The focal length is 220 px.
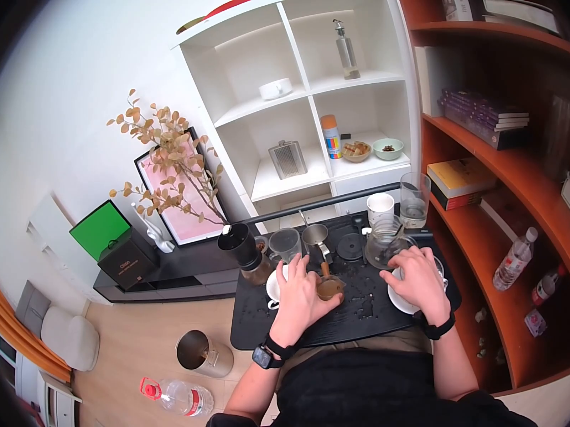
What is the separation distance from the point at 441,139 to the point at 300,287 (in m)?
0.751

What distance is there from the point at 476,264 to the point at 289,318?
0.592m

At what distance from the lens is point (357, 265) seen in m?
0.548

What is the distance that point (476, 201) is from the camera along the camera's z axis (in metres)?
0.602

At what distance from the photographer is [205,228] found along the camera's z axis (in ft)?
6.201

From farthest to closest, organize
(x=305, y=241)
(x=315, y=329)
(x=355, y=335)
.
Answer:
1. (x=305, y=241)
2. (x=315, y=329)
3. (x=355, y=335)

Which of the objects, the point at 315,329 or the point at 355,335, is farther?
the point at 315,329

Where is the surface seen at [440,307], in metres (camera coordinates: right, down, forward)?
(0.268, 0.162, 0.282)

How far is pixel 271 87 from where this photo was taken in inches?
25.07

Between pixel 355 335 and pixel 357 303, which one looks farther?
pixel 357 303

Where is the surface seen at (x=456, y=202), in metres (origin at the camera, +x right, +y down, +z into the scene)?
(0.625, -0.048, 0.622)

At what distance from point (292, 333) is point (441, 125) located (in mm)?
684

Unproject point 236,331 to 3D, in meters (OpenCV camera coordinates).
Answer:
(-0.133, 0.309, 0.507)

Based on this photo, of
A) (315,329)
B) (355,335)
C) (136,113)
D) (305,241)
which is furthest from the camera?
(136,113)

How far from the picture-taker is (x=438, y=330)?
0.278m

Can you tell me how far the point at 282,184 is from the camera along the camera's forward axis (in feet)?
3.067

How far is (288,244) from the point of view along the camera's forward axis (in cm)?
60.5

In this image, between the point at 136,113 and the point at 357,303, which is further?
the point at 136,113

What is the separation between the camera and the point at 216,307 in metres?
1.468

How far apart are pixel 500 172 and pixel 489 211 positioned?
37.7 centimetres

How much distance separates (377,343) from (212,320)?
53.98 inches

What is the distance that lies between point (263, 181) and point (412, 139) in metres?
0.677

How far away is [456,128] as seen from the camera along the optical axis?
462 mm
